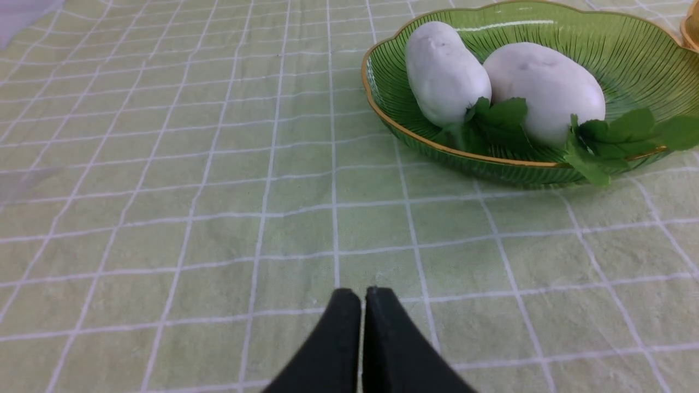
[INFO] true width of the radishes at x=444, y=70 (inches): 1.9
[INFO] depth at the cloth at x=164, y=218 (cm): 32.7
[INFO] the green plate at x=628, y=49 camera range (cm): 40.1
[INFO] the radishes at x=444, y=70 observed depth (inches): 13.4
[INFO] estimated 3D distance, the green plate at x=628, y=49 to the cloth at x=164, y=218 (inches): 15.0
